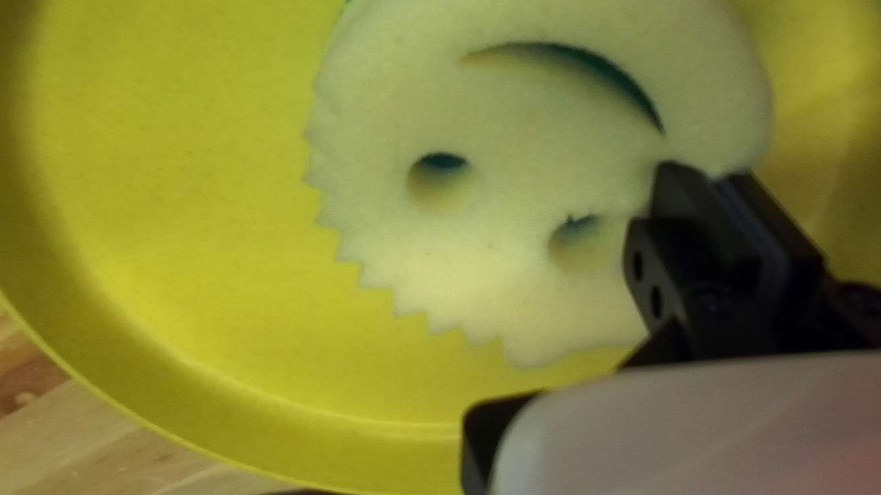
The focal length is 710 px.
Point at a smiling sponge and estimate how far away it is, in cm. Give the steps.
Location: (525, 107)
Edge pixels: (345, 6), (647, 201)
Apparent size = sqrt((647 - 345)**2 + (201 - 6)**2) = 359 px
Actual size ~ 7.6 cm
Depth = focal length * actual size / apparent size = 710 * 7.6 / 359 = 15.0 cm
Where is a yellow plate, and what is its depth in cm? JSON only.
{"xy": [111, 175], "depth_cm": 20.1}
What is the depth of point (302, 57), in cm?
17.7
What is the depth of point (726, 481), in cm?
6.6
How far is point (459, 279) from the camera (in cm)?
17.0
